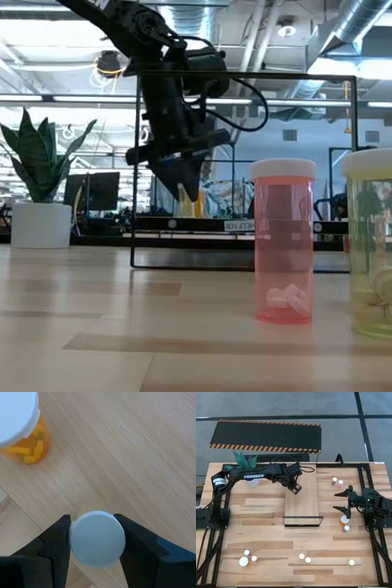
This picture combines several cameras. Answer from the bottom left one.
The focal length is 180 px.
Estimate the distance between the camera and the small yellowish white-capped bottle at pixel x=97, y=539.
0.082 m
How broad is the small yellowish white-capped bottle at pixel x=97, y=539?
0.026 m
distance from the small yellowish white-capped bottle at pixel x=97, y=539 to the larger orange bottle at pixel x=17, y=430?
0.062 m
